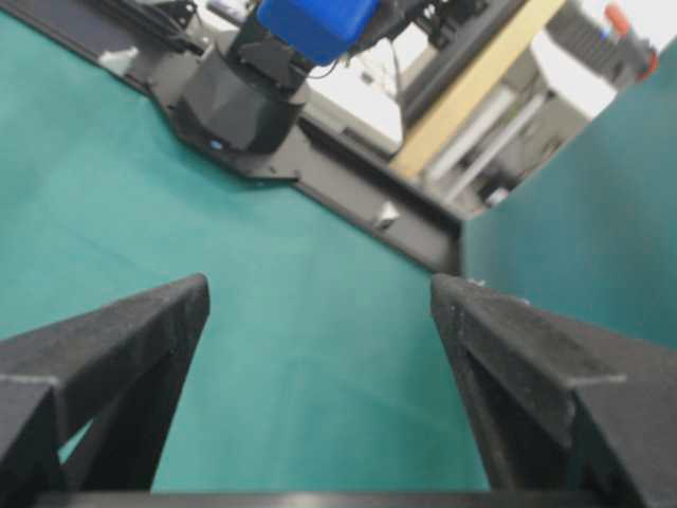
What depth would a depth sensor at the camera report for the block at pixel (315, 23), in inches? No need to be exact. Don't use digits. Twelve inches.
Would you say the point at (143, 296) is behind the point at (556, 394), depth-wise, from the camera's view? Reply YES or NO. YES.
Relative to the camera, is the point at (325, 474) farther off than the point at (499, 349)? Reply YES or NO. YES.
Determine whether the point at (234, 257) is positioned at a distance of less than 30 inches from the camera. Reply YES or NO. YES.
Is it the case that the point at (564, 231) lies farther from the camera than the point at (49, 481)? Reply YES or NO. YES.
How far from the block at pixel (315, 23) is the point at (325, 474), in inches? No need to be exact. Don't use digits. Fifteen inches.
